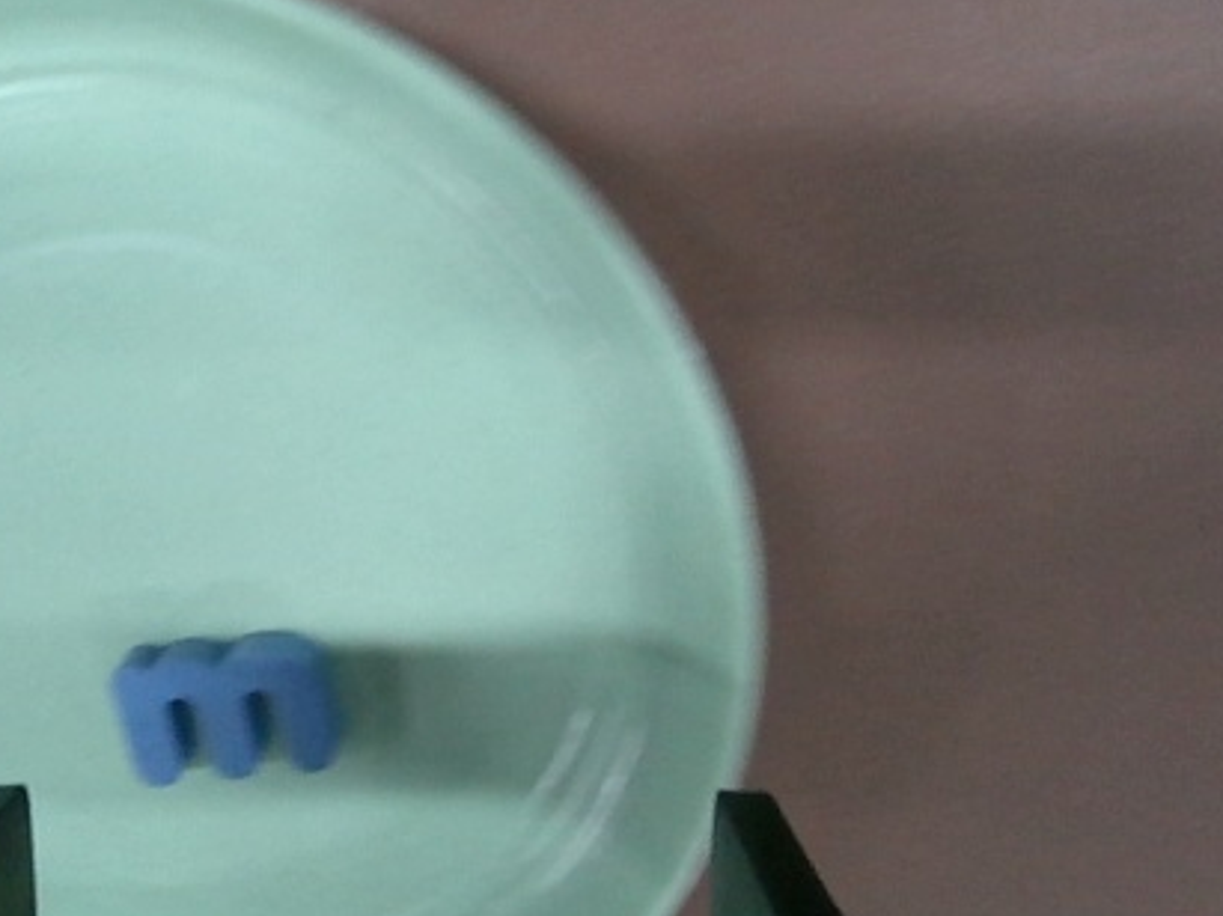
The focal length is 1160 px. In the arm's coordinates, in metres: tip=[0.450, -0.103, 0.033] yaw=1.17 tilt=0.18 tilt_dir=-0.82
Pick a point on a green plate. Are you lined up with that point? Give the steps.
Green plate: at (34, 310)
Where the gripper would land: (400, 724)
Error right in the image ≈ -0.058 m
Error up in the image ≈ 0.073 m
Image right, in the arm's axes = (cos(yaw), sin(yaw)) = (cos(1.17), sin(1.17)) = (0.390, 0.921)
Image up, in the arm's axes = (-sin(yaw), cos(yaw)) = (-0.921, 0.390)
Move = error right × image right + error up × image up = -0.058 × (0.390, 0.921) + 0.073 × (-0.921, 0.390) = (-0.090, -0.025) m
Goal = tip + move = (0.450, -0.103) + (-0.090, -0.025) = (0.360, -0.128) m
Length of the move = √((-0.090)² + (-0.025)²) = 0.093 m
Lined up (within 0.02 m)? 0.093 ≥ 0.02, so no
